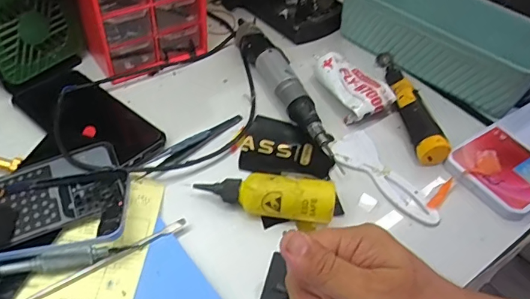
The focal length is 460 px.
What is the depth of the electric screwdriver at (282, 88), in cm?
50.4
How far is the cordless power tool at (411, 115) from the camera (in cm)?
50.6
